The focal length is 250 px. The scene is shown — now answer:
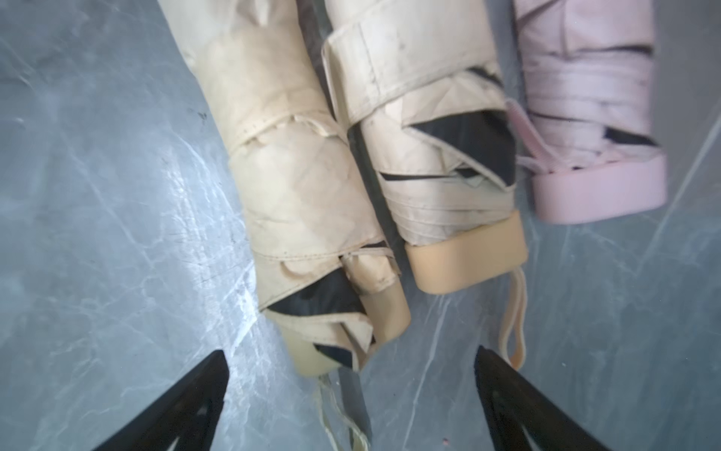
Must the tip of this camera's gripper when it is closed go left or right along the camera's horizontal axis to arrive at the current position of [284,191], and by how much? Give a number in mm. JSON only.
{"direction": "left", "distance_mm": 24}

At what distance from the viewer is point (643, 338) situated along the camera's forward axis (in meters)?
0.153

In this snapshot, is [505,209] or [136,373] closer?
[505,209]

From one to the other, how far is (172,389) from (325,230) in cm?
6.2

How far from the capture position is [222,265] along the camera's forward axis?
0.426 feet

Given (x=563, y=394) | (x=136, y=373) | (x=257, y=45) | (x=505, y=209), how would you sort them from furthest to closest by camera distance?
(x=563, y=394) > (x=136, y=373) > (x=505, y=209) > (x=257, y=45)

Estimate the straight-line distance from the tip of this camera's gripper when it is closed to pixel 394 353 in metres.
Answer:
0.052

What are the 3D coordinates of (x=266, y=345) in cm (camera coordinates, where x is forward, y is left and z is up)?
(13.4, 4.6, -6.1)

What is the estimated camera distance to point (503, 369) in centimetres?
8.1

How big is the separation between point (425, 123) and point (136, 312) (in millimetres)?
159

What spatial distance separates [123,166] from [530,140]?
0.198 metres

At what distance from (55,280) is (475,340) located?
0.718 ft

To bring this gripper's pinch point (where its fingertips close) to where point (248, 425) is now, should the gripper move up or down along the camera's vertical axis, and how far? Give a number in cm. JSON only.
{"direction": "down", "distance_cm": 5.1}

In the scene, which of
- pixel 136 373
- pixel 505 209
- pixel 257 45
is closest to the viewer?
pixel 257 45

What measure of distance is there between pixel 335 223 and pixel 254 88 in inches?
1.93

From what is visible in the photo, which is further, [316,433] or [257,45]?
[316,433]

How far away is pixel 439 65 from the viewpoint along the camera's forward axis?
0.090 meters

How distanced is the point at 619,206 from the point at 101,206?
0.243m

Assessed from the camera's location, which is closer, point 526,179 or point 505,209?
point 505,209

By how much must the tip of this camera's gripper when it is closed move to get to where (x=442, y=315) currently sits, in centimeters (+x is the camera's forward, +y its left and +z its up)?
(4.6, -4.9, 0.2)

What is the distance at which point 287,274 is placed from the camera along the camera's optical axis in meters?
0.088

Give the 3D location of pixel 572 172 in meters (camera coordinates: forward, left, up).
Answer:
(0.115, -0.100, 0.021)

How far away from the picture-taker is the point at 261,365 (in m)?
0.134

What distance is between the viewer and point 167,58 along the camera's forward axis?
0.402 feet

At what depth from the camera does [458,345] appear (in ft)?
0.468

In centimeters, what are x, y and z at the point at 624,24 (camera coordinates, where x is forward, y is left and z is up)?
(10.1, -10.8, 7.4)

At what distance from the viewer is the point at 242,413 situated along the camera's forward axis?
5.28 inches
